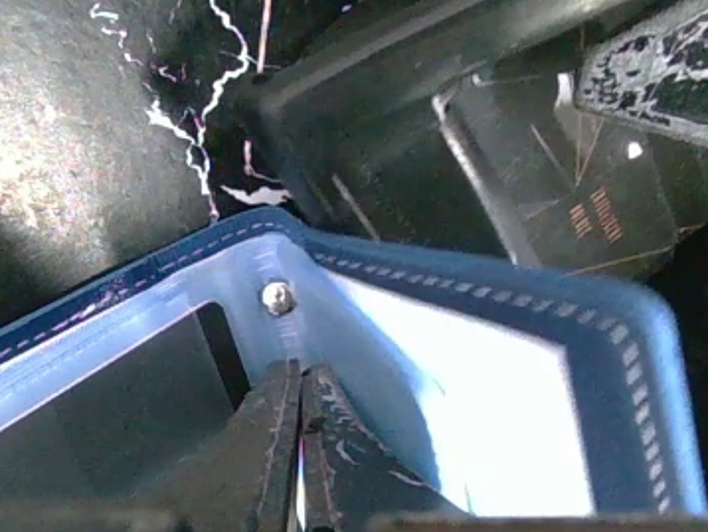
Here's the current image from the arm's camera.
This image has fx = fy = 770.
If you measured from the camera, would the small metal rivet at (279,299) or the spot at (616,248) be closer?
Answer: small metal rivet at (279,299)
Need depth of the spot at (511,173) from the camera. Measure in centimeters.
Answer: 15.7
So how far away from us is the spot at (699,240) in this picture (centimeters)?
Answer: 19.2
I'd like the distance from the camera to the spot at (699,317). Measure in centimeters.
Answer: 17.6
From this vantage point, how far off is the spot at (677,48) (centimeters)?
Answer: 12.6
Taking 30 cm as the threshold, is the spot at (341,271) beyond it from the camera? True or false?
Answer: False.
